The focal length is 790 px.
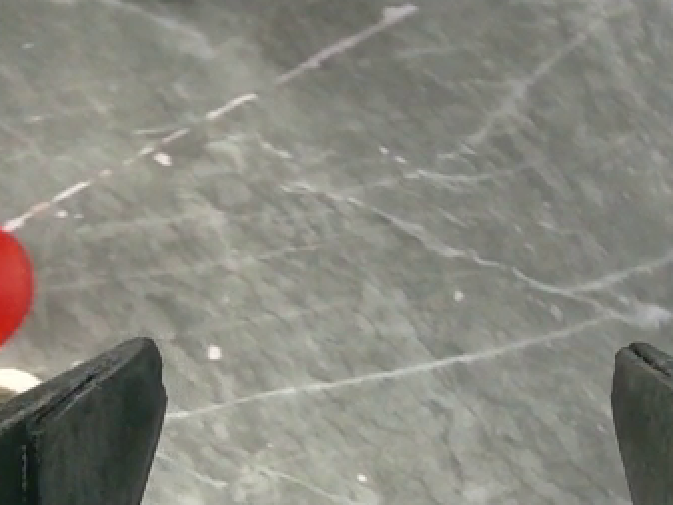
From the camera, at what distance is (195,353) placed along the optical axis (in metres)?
0.41

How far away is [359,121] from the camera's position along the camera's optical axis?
453 mm

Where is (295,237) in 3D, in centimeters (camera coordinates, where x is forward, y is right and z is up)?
(43.1, -2.1, 0.8)

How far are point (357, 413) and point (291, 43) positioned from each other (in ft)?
0.72

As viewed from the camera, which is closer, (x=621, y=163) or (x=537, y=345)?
(x=537, y=345)

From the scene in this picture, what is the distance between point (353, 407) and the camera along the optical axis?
15.86 inches

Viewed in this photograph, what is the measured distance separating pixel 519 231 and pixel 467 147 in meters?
0.06

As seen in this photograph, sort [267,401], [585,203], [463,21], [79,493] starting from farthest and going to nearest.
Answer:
[463,21], [585,203], [267,401], [79,493]

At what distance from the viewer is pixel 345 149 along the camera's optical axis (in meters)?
0.45

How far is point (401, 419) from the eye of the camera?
1.316 ft

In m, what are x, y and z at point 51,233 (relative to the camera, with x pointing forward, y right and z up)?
(0.430, -0.149, 0.010)

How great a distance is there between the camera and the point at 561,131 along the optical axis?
0.45m

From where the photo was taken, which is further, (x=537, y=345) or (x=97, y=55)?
(x=97, y=55)

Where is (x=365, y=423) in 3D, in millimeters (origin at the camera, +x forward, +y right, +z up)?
(400, 15, -87)

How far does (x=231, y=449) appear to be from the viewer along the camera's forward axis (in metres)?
0.40

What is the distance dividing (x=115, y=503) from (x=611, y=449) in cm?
33.0

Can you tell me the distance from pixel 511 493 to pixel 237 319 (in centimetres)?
16.6

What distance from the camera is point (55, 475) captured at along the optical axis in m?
0.10

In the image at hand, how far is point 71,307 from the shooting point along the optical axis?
41.8cm

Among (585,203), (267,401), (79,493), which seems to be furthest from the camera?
(585,203)

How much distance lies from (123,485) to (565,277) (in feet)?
1.11

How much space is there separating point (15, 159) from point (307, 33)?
0.581 feet

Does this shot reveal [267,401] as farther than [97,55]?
No
